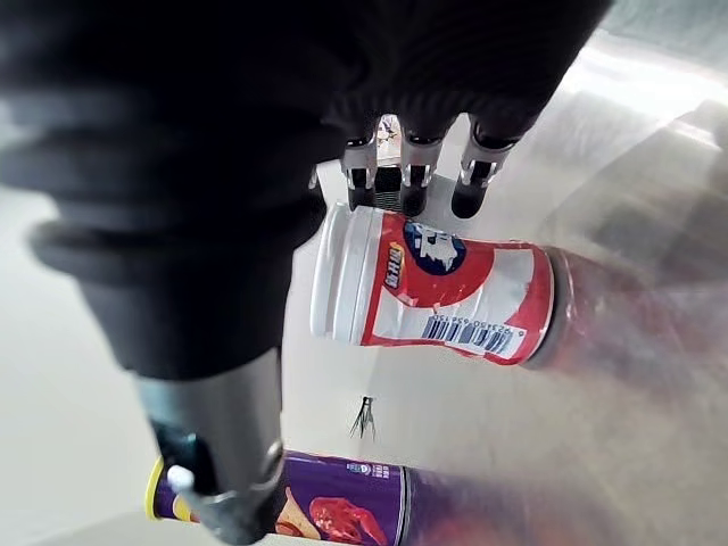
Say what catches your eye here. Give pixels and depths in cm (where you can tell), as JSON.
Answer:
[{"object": "shiny steel table", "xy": [637, 148], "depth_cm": 13.7}, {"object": "purple chips can", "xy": [283, 505]}, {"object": "gum bottle", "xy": [438, 283], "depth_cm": 15.7}]

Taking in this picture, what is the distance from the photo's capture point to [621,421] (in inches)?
4.75

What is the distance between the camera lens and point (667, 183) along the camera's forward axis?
12.1cm

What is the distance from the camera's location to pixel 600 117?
0.536ft

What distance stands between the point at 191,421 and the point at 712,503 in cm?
13.2

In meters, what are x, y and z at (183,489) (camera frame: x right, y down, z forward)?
(-0.037, 0.044, 0.075)

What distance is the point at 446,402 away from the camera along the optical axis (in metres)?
0.282

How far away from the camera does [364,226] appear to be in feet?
0.510

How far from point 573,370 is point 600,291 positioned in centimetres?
3.5

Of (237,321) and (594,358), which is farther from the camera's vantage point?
(594,358)

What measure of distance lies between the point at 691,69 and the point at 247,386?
17.8 centimetres

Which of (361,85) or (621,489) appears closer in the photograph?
(361,85)

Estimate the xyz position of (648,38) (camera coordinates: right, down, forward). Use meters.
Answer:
(0.123, -0.104, 0.140)

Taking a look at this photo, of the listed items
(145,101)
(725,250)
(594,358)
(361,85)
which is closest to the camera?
(145,101)

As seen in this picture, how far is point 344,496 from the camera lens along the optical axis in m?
0.283

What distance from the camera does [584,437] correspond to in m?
0.136

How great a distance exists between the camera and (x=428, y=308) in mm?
159

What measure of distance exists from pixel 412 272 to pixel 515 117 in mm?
79
